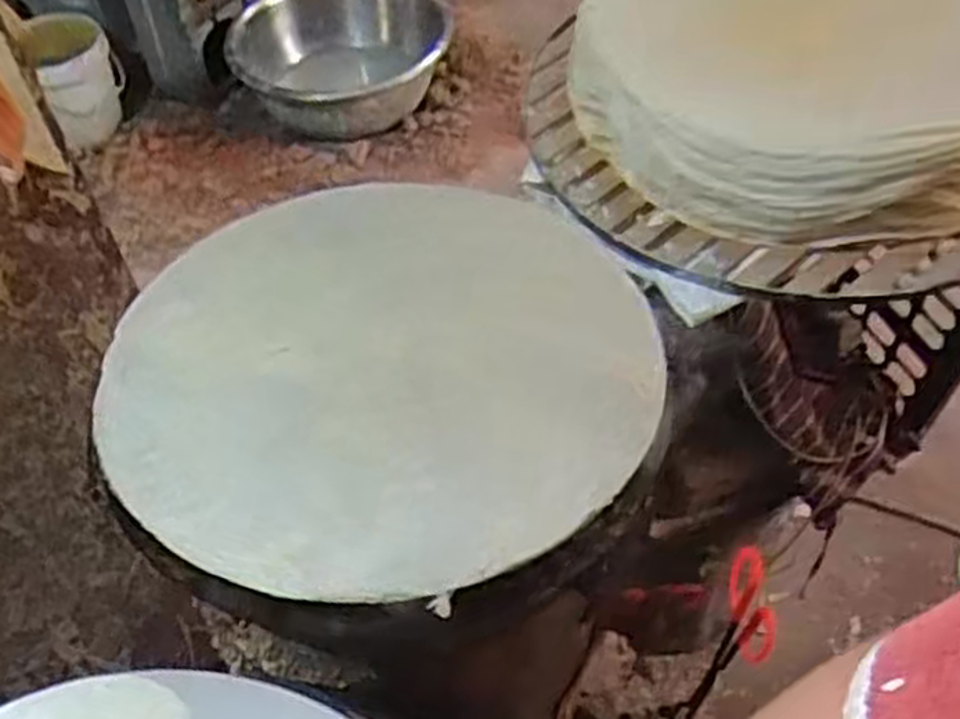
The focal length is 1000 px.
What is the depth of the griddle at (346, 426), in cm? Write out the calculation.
Endpoints: (91, 404), (667, 404)
Physical size ≈ 40.3 cm
Size in pixels = 667 - 91 = 576 px
Depth = focal length * physical size / size in pixels = 1000 * 40.3 / 576 = 70.0 cm
